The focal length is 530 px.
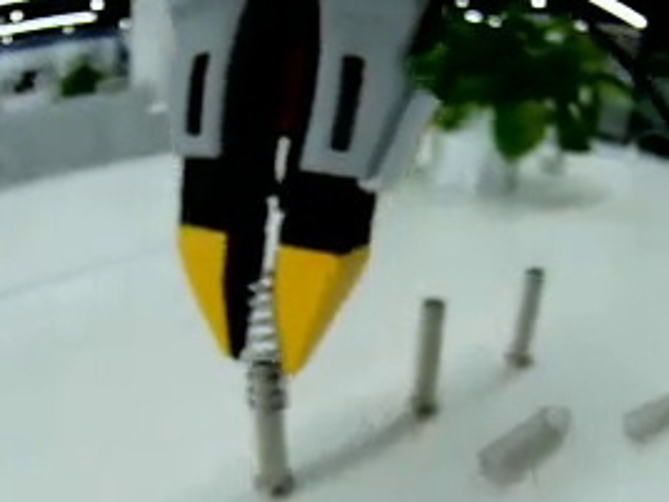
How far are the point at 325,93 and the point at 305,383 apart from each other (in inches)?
6.95

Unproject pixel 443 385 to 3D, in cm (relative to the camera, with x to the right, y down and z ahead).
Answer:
(5.8, 7.1, 27.1)

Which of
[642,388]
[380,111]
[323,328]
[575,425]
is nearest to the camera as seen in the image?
[380,111]

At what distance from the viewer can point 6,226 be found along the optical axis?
2.064ft

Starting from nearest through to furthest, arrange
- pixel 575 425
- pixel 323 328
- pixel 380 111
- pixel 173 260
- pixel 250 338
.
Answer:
1. pixel 380 111
2. pixel 323 328
3. pixel 250 338
4. pixel 575 425
5. pixel 173 260

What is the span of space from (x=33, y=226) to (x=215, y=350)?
452 millimetres

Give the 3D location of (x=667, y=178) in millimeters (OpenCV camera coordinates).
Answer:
(823, -227, 1148)

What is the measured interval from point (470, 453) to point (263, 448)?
9.5cm

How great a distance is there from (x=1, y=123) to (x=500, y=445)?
1082mm

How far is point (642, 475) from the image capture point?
19.6cm

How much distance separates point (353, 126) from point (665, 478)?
20.6cm

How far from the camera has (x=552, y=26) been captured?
0.62 metres

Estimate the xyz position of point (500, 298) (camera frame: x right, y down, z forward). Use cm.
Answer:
(12.3, 3.3, 38.1)

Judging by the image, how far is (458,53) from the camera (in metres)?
0.66

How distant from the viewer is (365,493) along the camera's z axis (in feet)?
0.64

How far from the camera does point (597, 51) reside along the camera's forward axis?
2.054ft

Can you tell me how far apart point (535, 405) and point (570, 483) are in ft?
0.19

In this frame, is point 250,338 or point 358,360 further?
point 358,360

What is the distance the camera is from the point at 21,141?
0.93m

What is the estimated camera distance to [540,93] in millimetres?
632

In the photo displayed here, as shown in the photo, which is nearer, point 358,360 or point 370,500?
point 370,500

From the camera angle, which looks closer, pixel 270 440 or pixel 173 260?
pixel 270 440

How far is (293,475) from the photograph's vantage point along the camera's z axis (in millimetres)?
206
